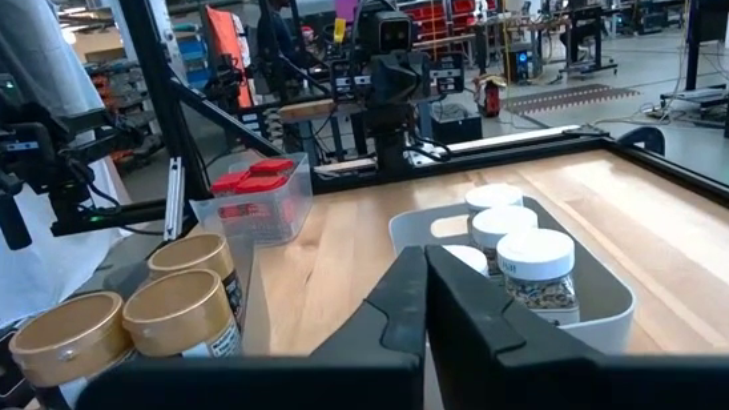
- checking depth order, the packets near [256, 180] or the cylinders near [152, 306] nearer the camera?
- That would be the cylinders.
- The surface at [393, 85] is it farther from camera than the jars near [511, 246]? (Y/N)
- Y
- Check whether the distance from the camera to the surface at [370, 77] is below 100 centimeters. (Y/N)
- Y
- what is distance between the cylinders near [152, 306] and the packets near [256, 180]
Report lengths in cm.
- About 37.2 centimeters, straight-line.
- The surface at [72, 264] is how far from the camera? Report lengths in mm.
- Depth: 2826 millimeters.
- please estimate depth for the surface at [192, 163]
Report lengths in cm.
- Estimated at 76.9 centimeters.
